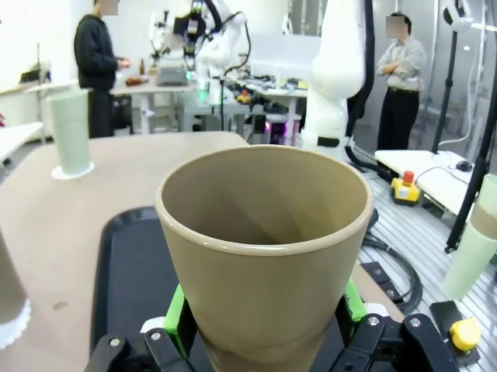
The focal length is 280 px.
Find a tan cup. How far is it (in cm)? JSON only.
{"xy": [265, 222], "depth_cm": 14.4}
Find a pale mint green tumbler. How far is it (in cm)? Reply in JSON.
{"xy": [67, 106], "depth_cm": 41.2}
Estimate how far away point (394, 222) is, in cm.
69.5
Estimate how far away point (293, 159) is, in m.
0.128
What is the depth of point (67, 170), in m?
0.478
